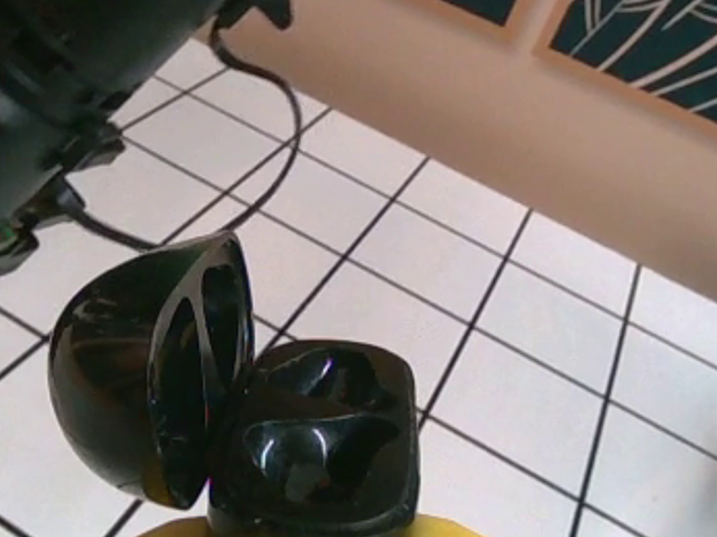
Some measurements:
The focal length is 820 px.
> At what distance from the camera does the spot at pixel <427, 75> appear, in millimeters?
approx. 771 mm
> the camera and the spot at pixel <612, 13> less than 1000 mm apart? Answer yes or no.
yes
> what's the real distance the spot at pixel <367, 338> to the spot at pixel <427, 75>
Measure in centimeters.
approx. 33.6 cm
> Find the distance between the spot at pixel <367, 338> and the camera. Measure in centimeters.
approx. 52.8 cm
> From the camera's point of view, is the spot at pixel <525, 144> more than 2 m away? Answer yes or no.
no
